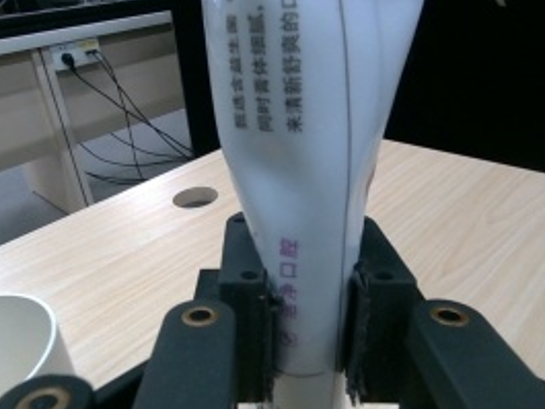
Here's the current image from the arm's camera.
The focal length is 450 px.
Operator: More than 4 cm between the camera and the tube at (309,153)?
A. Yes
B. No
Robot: A.
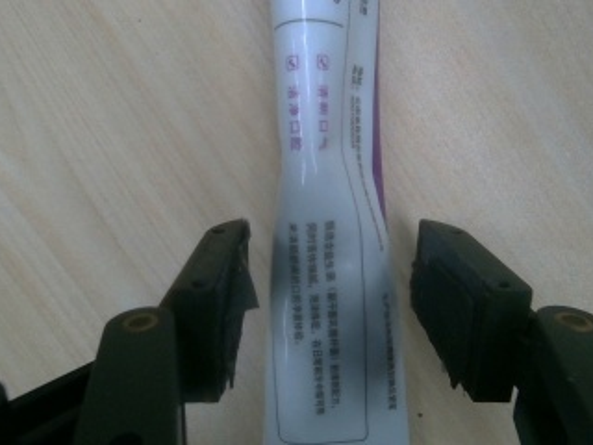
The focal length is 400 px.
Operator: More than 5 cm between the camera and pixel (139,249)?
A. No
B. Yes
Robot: B.
